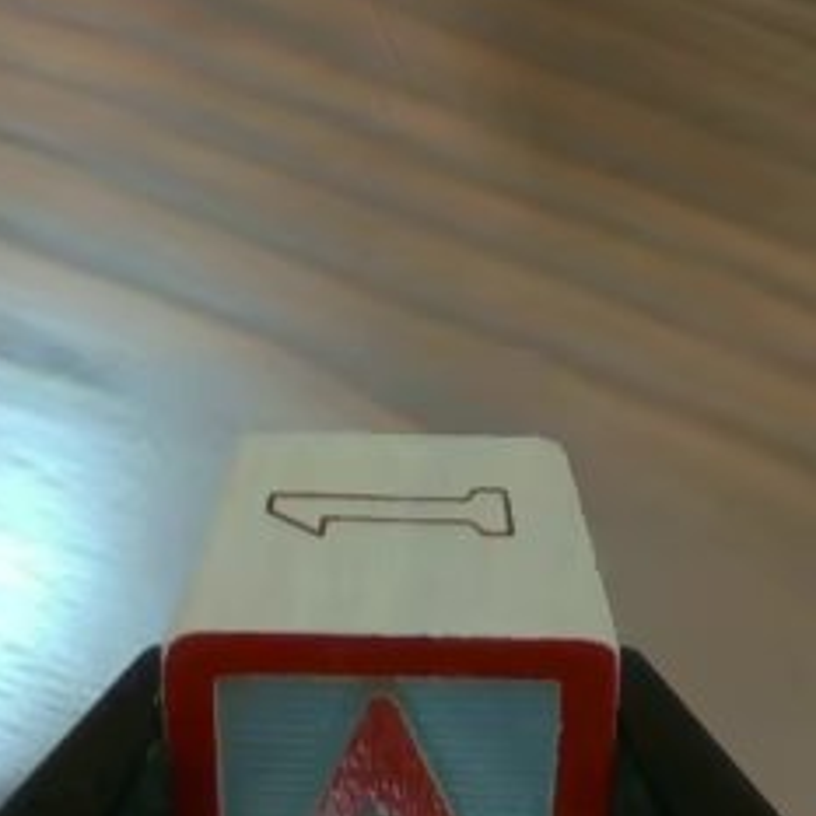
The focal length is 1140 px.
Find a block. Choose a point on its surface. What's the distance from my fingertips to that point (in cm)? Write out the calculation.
Where the fingertips would meet: pixel (369, 708), depth: about 9.5 cm
Block: pixel (390, 656), depth: about 7.4 cm
Forward = object depth - fingertip depth = 7.4 - 9.5 = -2.1 cm
Right of the fingertips: about 0.2 cm
Down from the fingertips: about -1.1 cm
Straight-line distance = sqrt(forward^2 + right^2 + down^2) = sqrt((-2.1)^2 + 0.2^2 + (-1.1)^2) = 2.4 cm
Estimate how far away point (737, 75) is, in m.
0.190
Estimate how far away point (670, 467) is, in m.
0.203
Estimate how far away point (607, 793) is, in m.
0.076
